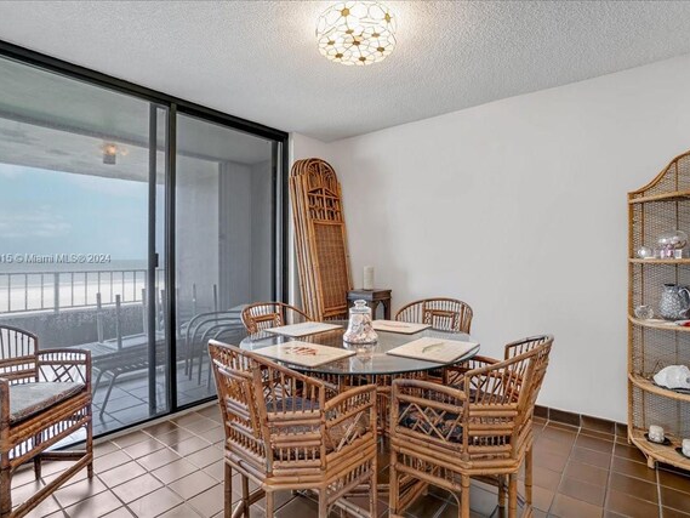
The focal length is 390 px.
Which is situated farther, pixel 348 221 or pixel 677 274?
pixel 348 221

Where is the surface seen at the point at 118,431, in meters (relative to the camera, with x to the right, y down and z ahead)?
(-1.65, 1.25, 2.86)

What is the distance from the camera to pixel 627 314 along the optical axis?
2664 millimetres

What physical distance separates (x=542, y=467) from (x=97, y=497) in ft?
8.38

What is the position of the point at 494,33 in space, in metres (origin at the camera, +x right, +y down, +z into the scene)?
(0.87, -1.31, 2.29)

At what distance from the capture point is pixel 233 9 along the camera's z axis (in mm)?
2063

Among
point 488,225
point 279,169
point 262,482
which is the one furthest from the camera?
point 279,169

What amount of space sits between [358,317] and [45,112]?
248cm

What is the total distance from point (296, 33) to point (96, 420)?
9.63ft

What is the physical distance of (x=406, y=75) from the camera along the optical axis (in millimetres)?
2840

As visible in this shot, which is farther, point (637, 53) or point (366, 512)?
point (637, 53)

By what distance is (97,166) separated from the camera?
111 inches

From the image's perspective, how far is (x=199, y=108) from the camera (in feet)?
11.1

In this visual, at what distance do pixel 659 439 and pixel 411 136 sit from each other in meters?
3.01

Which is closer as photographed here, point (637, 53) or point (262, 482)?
point (262, 482)

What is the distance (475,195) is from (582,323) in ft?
4.30

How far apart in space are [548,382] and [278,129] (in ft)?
11.2

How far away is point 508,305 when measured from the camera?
328 cm

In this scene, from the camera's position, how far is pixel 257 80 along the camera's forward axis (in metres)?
2.91

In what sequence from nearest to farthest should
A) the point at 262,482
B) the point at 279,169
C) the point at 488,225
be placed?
the point at 262,482
the point at 488,225
the point at 279,169

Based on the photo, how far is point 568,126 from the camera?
300 centimetres

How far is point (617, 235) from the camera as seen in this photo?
9.19ft

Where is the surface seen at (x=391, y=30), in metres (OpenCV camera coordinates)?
(0.24, -1.21, 2.09)
